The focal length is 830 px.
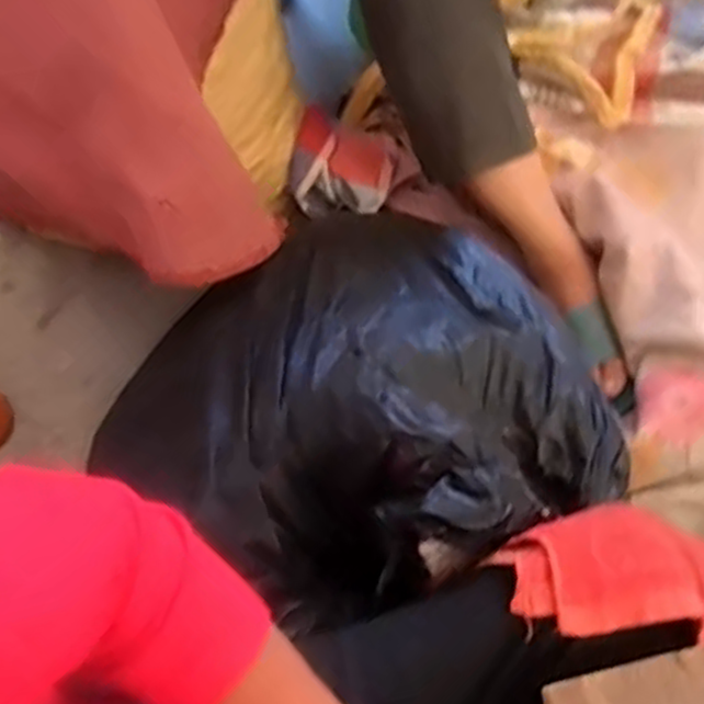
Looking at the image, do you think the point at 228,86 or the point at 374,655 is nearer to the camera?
the point at 374,655

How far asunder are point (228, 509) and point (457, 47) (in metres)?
0.472

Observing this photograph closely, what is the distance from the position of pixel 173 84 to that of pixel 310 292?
0.659 ft

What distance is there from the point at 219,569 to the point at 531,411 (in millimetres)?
338

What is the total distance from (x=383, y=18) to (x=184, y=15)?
18.0 cm

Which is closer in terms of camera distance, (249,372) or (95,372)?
(249,372)

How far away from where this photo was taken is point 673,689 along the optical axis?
1.629 feet

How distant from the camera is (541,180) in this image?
2.829ft

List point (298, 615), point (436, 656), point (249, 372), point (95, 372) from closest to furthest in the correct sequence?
1. point (436, 656)
2. point (298, 615)
3. point (249, 372)
4. point (95, 372)

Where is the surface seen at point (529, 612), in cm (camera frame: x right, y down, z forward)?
(11.4, 16.7, 51.3)

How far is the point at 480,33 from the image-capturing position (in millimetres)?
793

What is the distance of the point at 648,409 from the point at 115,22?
577 millimetres

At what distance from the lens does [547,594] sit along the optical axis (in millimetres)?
515

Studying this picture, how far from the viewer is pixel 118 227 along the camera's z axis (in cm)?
78.7

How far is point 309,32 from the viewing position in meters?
1.345

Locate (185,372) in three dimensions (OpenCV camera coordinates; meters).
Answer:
(-0.151, 0.021, 0.769)

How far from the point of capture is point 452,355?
64.6cm

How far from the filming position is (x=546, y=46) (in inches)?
38.31

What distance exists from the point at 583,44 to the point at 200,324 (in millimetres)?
539

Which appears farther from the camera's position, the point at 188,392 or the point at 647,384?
the point at 647,384

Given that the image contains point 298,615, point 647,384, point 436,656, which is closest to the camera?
point 436,656

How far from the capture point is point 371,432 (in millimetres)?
608

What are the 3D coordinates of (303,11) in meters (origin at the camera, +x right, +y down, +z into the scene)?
(-0.071, -0.503, 1.329)
